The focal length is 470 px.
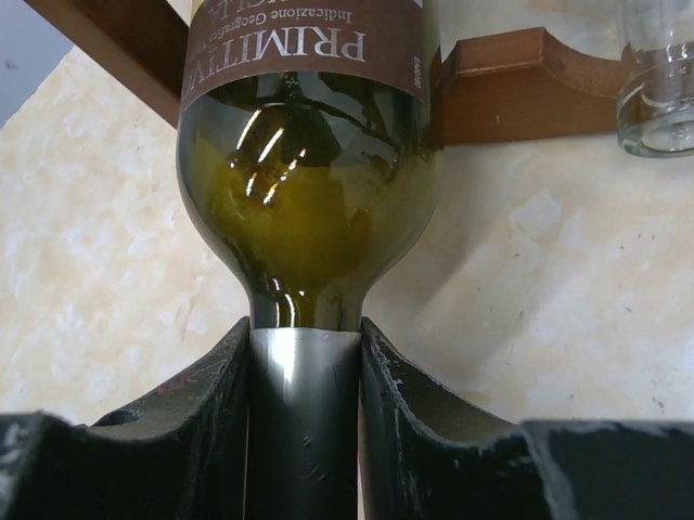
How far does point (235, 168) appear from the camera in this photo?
0.108m

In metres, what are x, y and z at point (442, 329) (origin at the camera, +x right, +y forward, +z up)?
(0.034, 0.168, -0.025)

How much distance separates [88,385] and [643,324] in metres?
0.226

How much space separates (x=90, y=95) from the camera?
279 millimetres

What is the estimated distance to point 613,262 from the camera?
6.18 inches

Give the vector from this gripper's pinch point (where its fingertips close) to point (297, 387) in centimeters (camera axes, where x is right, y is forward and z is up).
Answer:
(0.2, -5.1, -0.5)

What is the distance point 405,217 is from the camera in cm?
11.7

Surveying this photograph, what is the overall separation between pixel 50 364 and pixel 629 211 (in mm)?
260

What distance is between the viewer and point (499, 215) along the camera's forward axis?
174 mm

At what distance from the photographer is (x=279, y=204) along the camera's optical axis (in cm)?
10.6

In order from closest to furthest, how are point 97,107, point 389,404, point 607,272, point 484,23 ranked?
1. point 389,404
2. point 607,272
3. point 484,23
4. point 97,107

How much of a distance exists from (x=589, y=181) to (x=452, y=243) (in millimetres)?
51

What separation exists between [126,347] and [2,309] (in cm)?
9.7

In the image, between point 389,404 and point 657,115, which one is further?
point 657,115

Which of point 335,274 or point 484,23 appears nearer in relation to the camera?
point 335,274

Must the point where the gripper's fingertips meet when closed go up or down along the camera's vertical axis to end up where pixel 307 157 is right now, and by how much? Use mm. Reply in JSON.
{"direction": "up", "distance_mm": 45}

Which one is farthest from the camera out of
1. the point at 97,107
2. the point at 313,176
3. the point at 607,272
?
the point at 97,107

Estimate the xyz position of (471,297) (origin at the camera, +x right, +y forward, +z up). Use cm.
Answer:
(4.4, 16.8, -1.3)

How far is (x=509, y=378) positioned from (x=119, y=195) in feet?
0.684

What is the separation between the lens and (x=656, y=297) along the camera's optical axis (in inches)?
5.91

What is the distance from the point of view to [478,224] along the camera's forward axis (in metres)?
0.175

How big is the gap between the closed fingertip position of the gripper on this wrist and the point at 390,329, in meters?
0.039

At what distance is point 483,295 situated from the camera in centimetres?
16.7

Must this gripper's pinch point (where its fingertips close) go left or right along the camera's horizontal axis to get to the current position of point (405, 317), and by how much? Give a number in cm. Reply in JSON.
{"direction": "right", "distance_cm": 3.4}

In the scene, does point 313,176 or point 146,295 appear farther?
point 146,295

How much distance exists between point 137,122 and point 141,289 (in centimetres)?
10.0

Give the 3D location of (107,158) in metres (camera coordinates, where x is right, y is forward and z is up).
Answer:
(-0.135, 0.256, 0.057)
